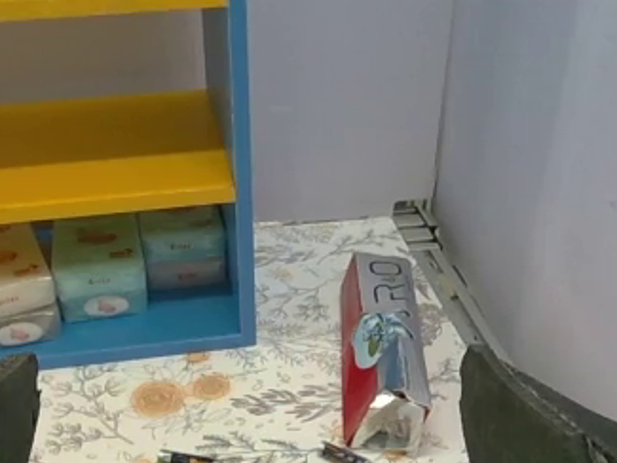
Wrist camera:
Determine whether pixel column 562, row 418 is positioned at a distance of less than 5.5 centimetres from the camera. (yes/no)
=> No
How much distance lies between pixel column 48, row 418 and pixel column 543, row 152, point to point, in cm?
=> 40.9
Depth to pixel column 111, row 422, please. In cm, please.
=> 51.3
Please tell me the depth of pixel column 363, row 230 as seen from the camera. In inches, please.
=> 29.7
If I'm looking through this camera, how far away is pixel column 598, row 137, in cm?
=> 49.1
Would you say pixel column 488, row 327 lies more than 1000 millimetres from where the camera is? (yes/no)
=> No
